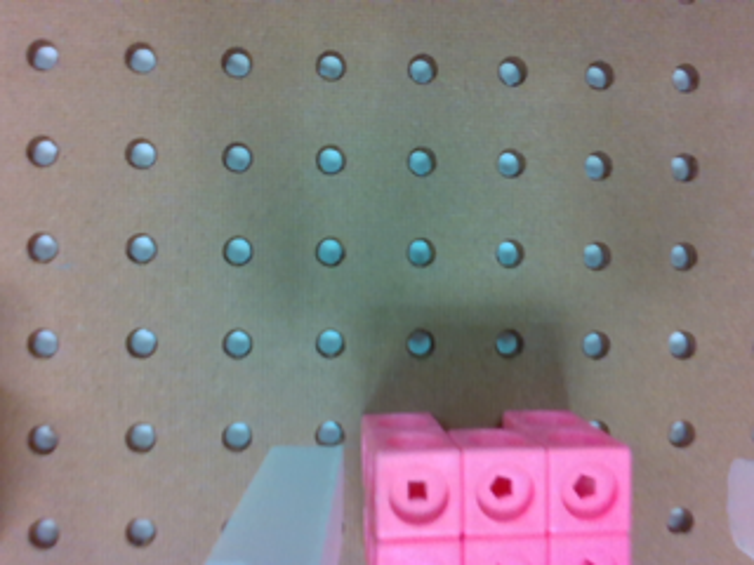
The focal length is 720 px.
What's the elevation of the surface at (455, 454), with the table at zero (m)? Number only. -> 0.041
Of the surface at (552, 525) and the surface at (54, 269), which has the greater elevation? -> surface at (552, 525)
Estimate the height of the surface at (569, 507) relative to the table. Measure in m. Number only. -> 0.039
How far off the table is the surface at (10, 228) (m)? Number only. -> 0.000
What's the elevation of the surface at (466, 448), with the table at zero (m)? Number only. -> 0.038
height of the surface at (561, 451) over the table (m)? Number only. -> 0.040
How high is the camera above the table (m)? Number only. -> 0.201
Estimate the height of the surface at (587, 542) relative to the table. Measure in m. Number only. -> 0.040
